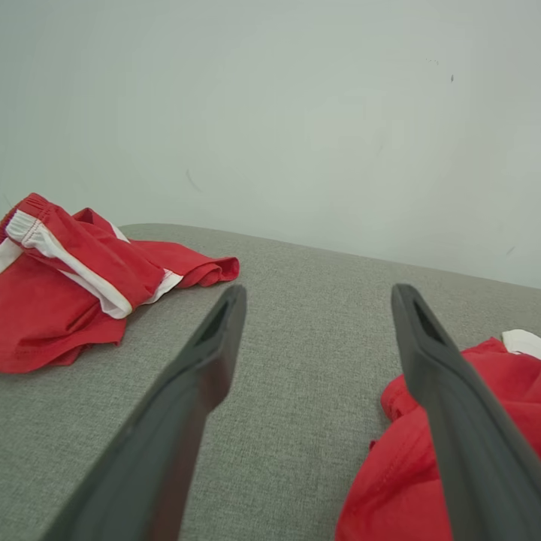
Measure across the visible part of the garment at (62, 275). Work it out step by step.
True size ≈ 10.6 cm
Edge pixels: (21, 201), (99, 342)
Apparent size = √((99 − 21)² + (342 − 201)²) = 161 px
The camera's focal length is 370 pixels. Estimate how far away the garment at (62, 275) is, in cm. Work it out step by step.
Distance = focal length × true size / apparent size = 370 × 10.6 / 161 = 24.4 cm
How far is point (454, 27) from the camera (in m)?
0.493
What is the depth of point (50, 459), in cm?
18.6
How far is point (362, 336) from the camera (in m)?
0.295
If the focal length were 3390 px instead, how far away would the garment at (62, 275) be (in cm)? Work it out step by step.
Distance = focal length × true size / apparent size = 3390 × 10.6 / 161 = 223.2 cm
